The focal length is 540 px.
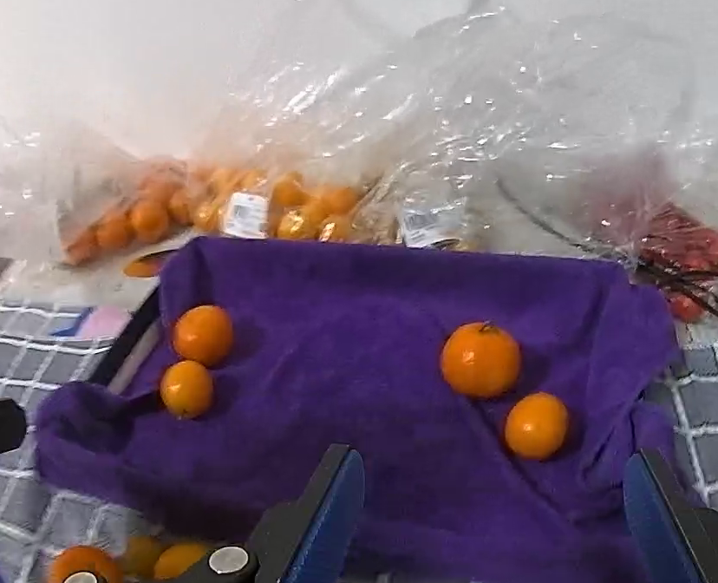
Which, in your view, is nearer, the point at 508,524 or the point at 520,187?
the point at 508,524

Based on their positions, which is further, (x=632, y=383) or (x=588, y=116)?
(x=588, y=116)

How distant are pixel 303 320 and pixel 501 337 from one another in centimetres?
14.6

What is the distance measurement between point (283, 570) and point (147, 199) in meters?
0.485

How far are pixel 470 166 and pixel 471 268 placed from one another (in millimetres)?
70

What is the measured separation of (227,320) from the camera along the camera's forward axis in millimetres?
346

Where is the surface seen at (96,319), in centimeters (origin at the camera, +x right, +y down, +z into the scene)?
(-22.1, 2.0, 40.6)

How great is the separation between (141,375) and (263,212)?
16.8 centimetres

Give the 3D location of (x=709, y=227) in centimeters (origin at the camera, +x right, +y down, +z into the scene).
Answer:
(27.5, -5.5, 35.8)

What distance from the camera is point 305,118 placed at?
428 mm

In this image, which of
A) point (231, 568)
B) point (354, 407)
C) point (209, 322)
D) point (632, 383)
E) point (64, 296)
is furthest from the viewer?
point (64, 296)

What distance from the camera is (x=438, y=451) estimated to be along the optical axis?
10.63 inches

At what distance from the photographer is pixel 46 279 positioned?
471mm

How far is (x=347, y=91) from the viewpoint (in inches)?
16.41

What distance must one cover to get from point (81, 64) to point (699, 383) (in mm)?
660

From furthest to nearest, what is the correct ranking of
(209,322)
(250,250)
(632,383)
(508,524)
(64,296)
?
(64,296) > (250,250) > (209,322) > (632,383) > (508,524)

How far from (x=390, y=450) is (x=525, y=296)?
0.457 feet

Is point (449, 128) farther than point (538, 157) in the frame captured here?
Yes

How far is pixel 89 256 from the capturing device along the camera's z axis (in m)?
0.480

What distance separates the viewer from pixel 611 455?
0.228 metres

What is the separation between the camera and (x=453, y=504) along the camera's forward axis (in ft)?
0.800

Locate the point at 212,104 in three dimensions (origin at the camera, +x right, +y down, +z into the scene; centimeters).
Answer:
(-15.7, -18.7, 51.0)

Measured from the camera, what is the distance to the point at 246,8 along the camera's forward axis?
0.445m
